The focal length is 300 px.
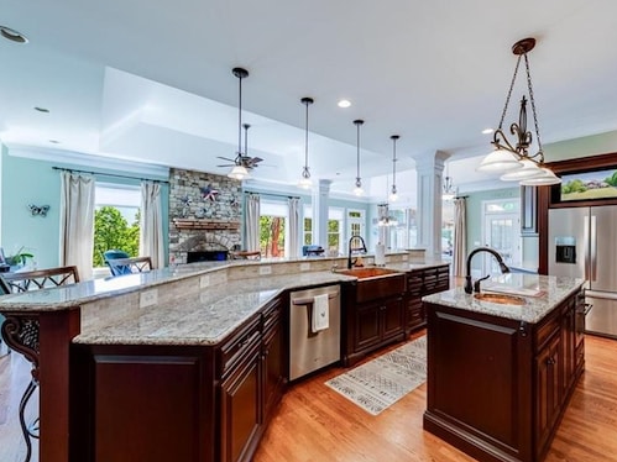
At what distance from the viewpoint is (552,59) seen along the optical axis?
2205 millimetres

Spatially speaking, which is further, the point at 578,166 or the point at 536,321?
the point at 578,166

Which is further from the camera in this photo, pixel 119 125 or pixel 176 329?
pixel 119 125

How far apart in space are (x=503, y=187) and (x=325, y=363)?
7.03m

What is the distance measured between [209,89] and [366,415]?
3174mm

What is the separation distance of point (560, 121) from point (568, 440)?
136 inches

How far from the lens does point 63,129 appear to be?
4.81m

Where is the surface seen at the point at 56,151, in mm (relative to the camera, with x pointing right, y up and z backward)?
(-4401, 1409, -5799)

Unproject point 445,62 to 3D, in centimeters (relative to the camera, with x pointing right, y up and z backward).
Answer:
(112, 136, -233)

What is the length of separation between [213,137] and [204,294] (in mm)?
4230

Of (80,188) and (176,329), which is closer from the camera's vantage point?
(176,329)

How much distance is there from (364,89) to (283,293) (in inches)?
81.4

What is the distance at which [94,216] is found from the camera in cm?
620

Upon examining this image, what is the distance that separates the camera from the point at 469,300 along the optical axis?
1.89 meters

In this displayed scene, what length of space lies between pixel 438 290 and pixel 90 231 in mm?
6245

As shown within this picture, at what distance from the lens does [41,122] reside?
4.56m

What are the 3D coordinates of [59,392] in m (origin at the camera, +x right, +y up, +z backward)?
(-1.05, -0.69, -1.39)

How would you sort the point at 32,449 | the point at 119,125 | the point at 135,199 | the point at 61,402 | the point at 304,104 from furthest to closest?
the point at 135,199 > the point at 119,125 > the point at 304,104 > the point at 32,449 > the point at 61,402

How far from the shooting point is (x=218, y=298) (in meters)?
2.18

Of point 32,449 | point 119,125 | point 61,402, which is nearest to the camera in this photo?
point 61,402

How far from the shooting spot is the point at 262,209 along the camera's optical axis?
8.44 metres

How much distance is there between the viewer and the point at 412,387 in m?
2.58

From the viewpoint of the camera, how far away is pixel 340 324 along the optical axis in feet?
9.82
